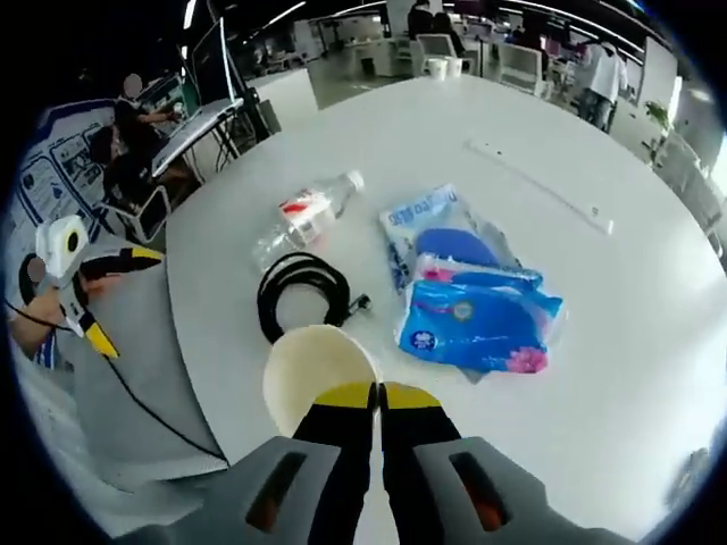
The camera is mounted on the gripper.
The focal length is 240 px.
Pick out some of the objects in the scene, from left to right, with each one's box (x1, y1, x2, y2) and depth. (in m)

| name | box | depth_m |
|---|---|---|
| clear plastic bottle | [253, 170, 365, 271] | 0.262 |
| black coiled cable | [257, 252, 370, 343] | 0.270 |
| blue tissue pack | [398, 274, 562, 374] | 0.184 |

